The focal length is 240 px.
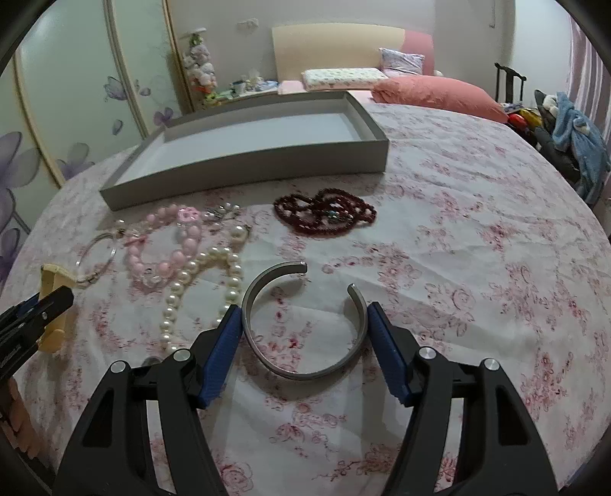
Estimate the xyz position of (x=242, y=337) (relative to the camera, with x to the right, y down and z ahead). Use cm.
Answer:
(-3.5, 4.9, 12.1)

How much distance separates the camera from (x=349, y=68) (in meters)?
1.531

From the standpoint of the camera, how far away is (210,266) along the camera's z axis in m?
0.154

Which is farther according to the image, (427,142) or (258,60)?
(258,60)

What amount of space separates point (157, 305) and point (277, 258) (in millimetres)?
93

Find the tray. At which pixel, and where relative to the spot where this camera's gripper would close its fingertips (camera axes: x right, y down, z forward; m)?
(248, 168), offset (-0.051, -0.107, 0.068)

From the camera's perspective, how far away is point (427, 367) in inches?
2.44

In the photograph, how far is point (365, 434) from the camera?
8.3 centimetres

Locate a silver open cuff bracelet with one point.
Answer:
(302, 372)

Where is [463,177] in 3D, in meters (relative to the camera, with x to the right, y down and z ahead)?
(0.165, -0.075, 0.199)

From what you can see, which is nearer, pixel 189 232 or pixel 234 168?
pixel 189 232

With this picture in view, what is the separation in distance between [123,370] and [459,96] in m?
1.362

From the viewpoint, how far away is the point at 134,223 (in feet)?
0.649

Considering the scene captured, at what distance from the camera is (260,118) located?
32.6 cm

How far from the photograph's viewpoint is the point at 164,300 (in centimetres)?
13.9

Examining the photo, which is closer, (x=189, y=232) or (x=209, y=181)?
(x=189, y=232)

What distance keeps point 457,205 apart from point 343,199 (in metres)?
0.103

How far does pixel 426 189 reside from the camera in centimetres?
18.7

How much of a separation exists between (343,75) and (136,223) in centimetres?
181.2
